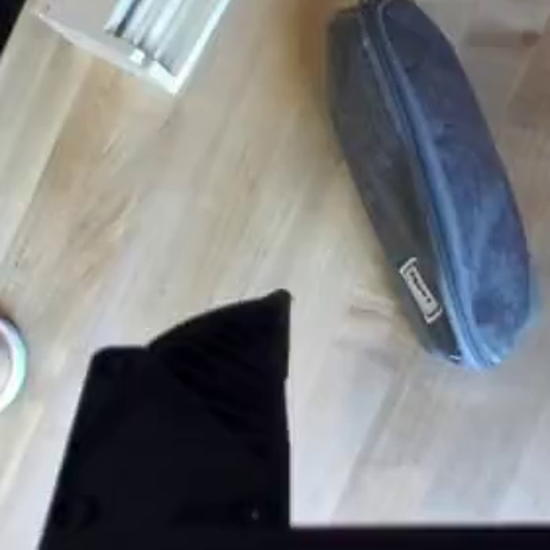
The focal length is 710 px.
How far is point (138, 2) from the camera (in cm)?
51.2
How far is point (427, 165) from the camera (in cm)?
37.7
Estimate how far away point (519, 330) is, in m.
0.44
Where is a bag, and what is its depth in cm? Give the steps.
Pixel: (409, 124)
Edge pixels: (364, 201), (496, 150)
Apparent size = √((496 - 364)² + (201 - 150)²) = 142 px
Physical size ≈ 8.4 cm
Distance from the camera = focal length × physical size / apparent size = 710 × 8.4 / 142 = 42.0 cm
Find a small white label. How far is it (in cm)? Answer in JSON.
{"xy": [431, 311], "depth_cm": 41.0}
